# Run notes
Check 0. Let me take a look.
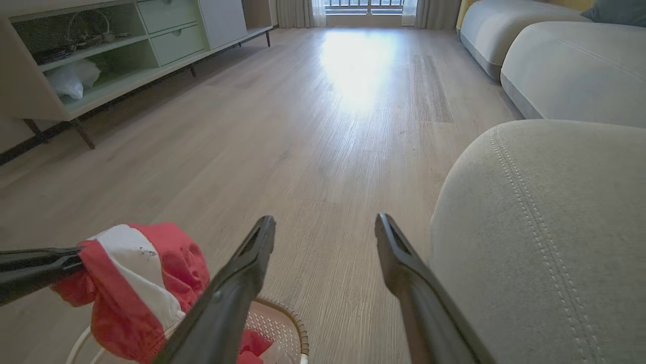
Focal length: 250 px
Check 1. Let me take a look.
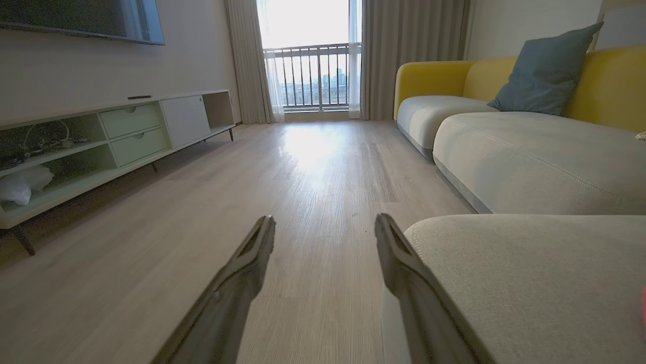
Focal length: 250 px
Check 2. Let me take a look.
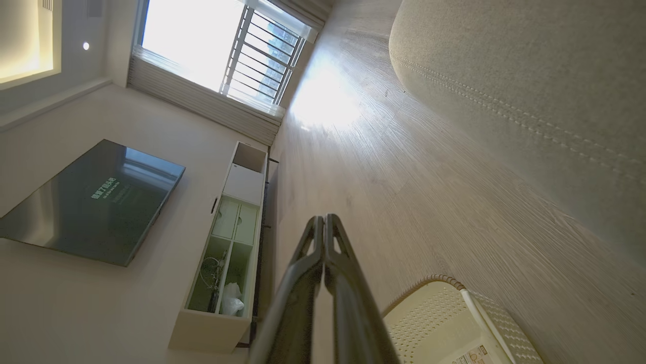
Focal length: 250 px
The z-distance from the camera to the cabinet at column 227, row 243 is 1.632 metres.
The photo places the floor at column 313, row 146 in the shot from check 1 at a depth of 2.203 metres.
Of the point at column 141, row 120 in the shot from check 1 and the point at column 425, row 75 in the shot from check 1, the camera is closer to the point at column 141, row 120 in the shot from check 1.
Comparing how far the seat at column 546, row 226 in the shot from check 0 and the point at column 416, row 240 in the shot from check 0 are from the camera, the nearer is the seat at column 546, row 226 in the shot from check 0.
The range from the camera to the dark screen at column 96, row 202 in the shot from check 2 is 1.665 metres.
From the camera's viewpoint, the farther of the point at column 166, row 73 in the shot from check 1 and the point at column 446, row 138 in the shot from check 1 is the point at column 166, row 73 in the shot from check 1.
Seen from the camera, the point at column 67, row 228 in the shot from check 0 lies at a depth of 0.703 metres.
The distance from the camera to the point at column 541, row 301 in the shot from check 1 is 0.222 metres.
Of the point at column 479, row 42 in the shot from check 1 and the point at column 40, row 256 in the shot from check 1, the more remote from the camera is the point at column 479, row 42 in the shot from check 1.
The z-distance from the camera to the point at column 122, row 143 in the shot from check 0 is 1.073 metres.
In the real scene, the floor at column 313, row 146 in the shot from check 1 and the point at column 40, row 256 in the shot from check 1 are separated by 1.741 metres, point to point.
